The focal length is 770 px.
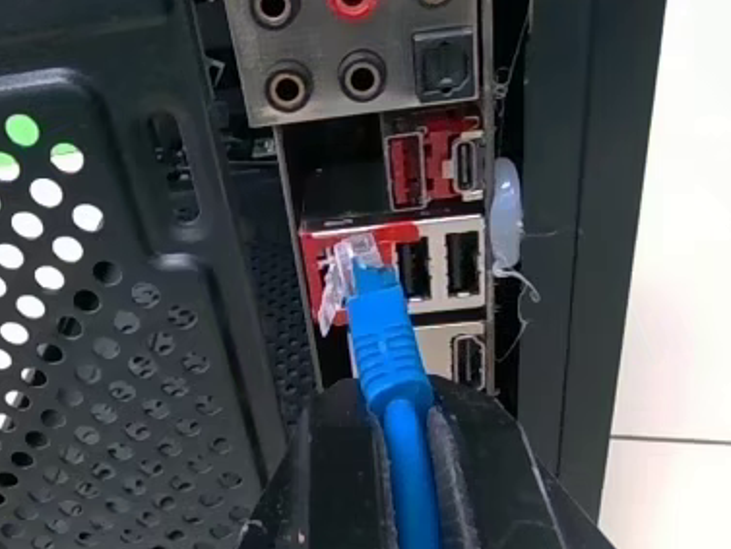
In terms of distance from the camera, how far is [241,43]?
0.114m

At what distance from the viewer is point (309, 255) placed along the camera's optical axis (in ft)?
0.440

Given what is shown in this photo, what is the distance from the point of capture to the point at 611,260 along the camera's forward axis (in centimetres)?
13.8

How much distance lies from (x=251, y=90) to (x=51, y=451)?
87 millimetres

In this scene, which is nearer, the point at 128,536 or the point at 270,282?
the point at 270,282

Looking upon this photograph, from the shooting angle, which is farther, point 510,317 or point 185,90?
point 510,317

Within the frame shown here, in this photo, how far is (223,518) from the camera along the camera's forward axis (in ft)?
0.554

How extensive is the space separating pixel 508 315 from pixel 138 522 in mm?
94

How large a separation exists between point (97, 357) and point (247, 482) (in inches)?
1.73

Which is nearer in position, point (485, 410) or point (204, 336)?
point (485, 410)

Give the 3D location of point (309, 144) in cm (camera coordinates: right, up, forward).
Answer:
(-1.0, 2.2, 13.1)

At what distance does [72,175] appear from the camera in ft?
0.395

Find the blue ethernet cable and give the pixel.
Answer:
(382, 354)

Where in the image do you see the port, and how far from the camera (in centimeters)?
[415,270], 13.9 centimeters

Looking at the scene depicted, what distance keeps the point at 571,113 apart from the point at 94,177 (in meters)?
0.076

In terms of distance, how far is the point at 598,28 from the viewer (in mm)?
118

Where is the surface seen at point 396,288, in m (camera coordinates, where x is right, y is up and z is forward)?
(0.004, -0.002, 0.107)

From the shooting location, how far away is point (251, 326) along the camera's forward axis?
0.140 m

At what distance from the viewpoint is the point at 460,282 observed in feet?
0.462
